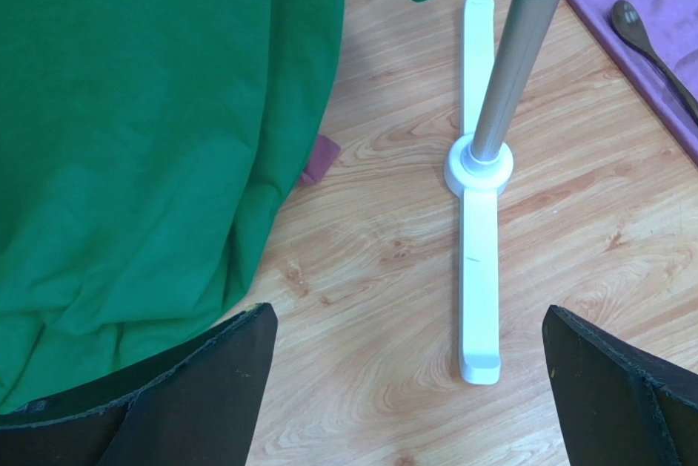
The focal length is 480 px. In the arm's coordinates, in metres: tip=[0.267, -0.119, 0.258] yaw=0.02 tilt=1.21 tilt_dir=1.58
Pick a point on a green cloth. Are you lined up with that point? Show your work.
Green cloth: pixel (129, 99)
Spot straight below the gripper: (397, 382)
Offset right in the picture ≈ -0.158 m
Offset up in the picture ≈ 0.140 m
Picture right, in the arm's axes = (cos(yaw), sin(yaw)) = (cos(0.02), sin(0.02)) = (1.000, 0.020)
Picture up, in the arm's axes = (-sin(yaw), cos(yaw)) = (-0.020, 1.000)
Move = offset right × picture right + offset up × picture up = -0.158 × (1.000, 0.020) + 0.140 × (-0.020, 1.000) = (-0.161, 0.137) m
New position = tip + move = (0.267, -0.119) + (-0.161, 0.137) = (0.106, 0.018) m
Distance to move = √((-0.161)² + 0.137²) = 0.211 m
Lined up (within 0.02 m)? 0.211 ≥ 0.02, so no
